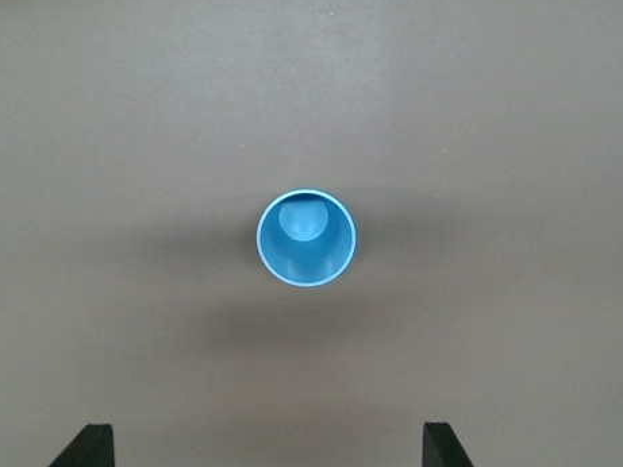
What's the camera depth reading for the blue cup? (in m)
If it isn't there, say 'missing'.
0.521
